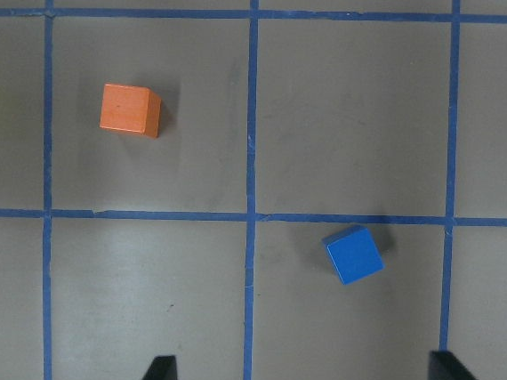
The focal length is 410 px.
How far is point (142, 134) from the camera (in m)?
0.457
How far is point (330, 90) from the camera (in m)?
0.490
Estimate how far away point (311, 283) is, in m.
0.502
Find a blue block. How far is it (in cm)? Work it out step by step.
Location: (351, 248)
Opposite edges: (332, 263), (375, 244)
Size in pixels = √((375 - 332)² + (263 - 244)²) = 47 px
Real size ≈ 5.0 cm
Distance from the camera = focal length · real size / size in pixels = 410 · 5.0 / 47 = 43.6 cm
